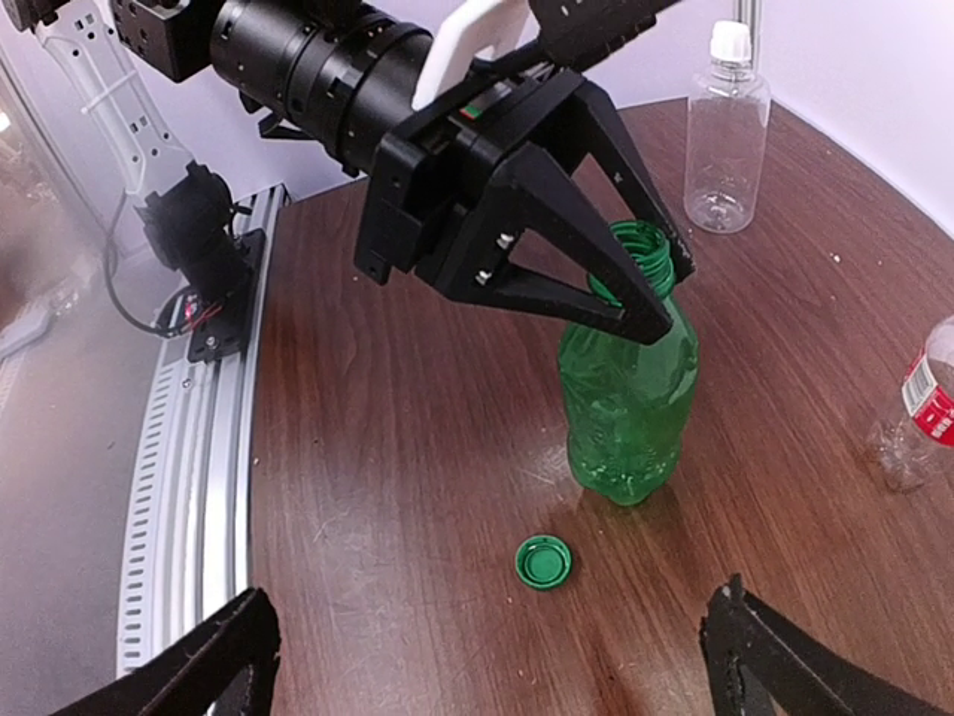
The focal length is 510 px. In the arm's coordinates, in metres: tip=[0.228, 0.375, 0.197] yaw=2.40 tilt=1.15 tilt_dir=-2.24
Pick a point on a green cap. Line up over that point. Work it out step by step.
Green cap: at (544, 560)
Going straight down, the gripper lands at: (551, 688)
Gap right in the image ≈ 0.000 m
Gap up in the image ≈ 0.074 m
Image right, in the arm's axes = (cos(yaw), sin(yaw)) = (cos(2.40), sin(2.40)) = (-0.737, 0.675)
Image up, in the arm's axes = (-sin(yaw), cos(yaw)) = (-0.675, -0.737)
Move = gap right × image right + gap up × image up = 0.000 × (-0.737, 0.675) + 0.074 × (-0.675, -0.737) = (-0.050, -0.055) m
Target = tip + move = (0.228, 0.375) + (-0.050, -0.055) = (0.178, 0.320) m
Distance to move = √((-0.050)² + (-0.055)²) = 0.074 m
Lined up to begin with (within 0.02 m)? 0.074 ≥ 0.02, so no
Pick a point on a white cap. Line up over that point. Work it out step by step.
White cap: at (731, 45)
Going straight down, the gripper lands at: (551, 688)
Gap right in the image ≈ 0.188 m
Gap up in the image ≈ 0.350 m
Image right, in the arm's axes = (cos(yaw), sin(yaw)) = (cos(2.40), sin(2.40)) = (-0.737, 0.675)
Image up, in the arm's axes = (-sin(yaw), cos(yaw)) = (-0.675, -0.737)
Move = gap right × image right + gap up × image up = 0.188 × (-0.737, 0.675) + 0.350 × (-0.675, -0.737) = (-0.375, -0.131) m
Target = tip + move = (0.228, 0.375) + (-0.375, -0.131) = (-0.147, 0.244) m
Distance to move = √((-0.375)² + (-0.131)²) = 0.397 m
Lined up to begin with (within 0.02 m)? 0.397 ≥ 0.02, so no
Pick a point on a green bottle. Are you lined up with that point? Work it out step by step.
Green bottle: at (628, 391)
Going straight down, the gripper lands at: (551, 688)
Gap right in the image ≈ 0.045 m
Gap up in the image ≈ 0.100 m
Image right, in the arm's axes = (cos(yaw), sin(yaw)) = (cos(2.40), sin(2.40)) = (-0.737, 0.675)
Image up, in the arm's axes = (-sin(yaw), cos(yaw)) = (-0.675, -0.737)
Move = gap right × image right + gap up × image up = 0.045 × (-0.737, 0.675) + 0.100 × (-0.675, -0.737) = (-0.101, -0.043) m
Target = tip + move = (0.228, 0.375) + (-0.101, -0.043) = (0.127, 0.332) m
Distance to move = √((-0.101)² + (-0.043)²) = 0.110 m
Lined up (within 0.02 m)? 0.110 ≥ 0.02, so no
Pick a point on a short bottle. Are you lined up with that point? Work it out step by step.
Short bottle: at (731, 100)
Going straight down, the gripper lands at: (551, 688)
Gap right in the image ≈ 0.183 m
Gap up in the image ≈ 0.336 m
Image right, in the arm's axes = (cos(yaw), sin(yaw)) = (cos(2.40), sin(2.40)) = (-0.737, 0.675)
Image up, in the arm's axes = (-sin(yaw), cos(yaw)) = (-0.675, -0.737)
Move = gap right × image right + gap up × image up = 0.183 × (-0.737, 0.675) + 0.336 × (-0.675, -0.737) = (-0.362, -0.124) m
Target = tip + move = (0.228, 0.375) + (-0.362, -0.124) = (-0.134, 0.251) m
Distance to move = √((-0.362)² + (-0.124)²) = 0.383 m
Lined up (within 0.02 m)? 0.383 ≥ 0.02, so no
